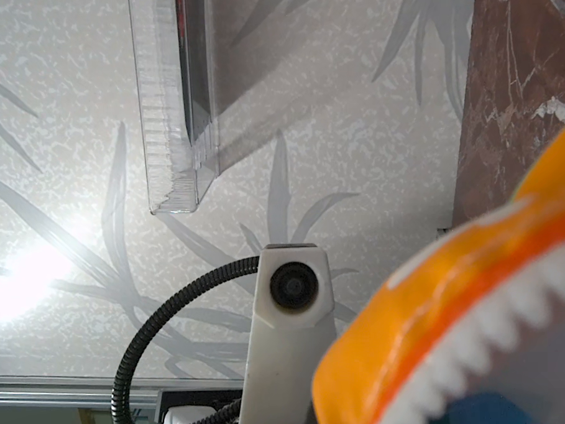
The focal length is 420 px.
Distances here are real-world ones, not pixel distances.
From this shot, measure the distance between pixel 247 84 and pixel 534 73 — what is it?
381 mm

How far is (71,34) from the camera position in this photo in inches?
23.25

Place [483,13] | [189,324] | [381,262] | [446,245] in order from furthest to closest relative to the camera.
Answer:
[189,324]
[381,262]
[483,13]
[446,245]

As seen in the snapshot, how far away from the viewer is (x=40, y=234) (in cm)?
72.7

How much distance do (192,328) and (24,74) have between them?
44.4cm

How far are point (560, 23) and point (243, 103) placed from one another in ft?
1.365

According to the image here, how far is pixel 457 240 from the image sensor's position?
69mm

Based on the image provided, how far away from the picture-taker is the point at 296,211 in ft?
2.148

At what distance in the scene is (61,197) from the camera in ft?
2.279

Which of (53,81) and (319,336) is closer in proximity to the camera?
(319,336)

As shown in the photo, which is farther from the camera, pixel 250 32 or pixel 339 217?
pixel 339 217

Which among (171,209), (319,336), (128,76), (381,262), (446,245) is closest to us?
(446,245)

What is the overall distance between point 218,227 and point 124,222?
0.147m

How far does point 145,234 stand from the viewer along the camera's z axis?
0.705 m

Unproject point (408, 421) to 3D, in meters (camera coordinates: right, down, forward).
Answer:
(0.019, 0.029, 0.064)

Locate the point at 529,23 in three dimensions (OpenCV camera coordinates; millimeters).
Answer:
(201, -143, 308)

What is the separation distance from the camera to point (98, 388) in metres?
0.821

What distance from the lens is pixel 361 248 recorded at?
26.16 inches

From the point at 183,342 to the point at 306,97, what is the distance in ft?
1.497

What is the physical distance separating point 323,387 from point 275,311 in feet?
0.371

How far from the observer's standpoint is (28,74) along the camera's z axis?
2.038ft

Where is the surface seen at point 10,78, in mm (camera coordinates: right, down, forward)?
(-374, -178, 627)
